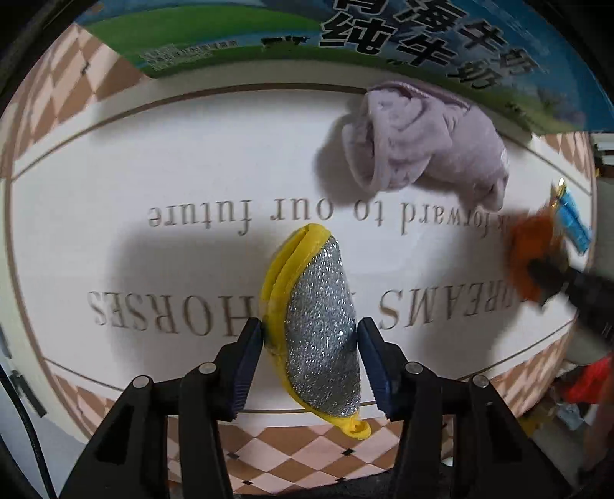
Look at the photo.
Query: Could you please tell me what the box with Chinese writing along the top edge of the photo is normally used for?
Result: It is normally used for packaging and carrying milk.
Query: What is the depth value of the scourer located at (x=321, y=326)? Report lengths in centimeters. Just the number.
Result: 8.6
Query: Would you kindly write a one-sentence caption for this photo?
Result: A robot's black gripper reaches for a silver and yellow sponge-like pad on a white tabletop with printed lettering and a brown diamond border.
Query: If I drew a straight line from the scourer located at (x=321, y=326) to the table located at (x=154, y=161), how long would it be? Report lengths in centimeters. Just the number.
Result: 11.6
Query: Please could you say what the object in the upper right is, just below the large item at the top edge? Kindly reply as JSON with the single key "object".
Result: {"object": "crumpled purple-grey cloth"}
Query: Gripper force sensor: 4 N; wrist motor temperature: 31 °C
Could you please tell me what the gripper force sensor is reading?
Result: It reads 4 N.
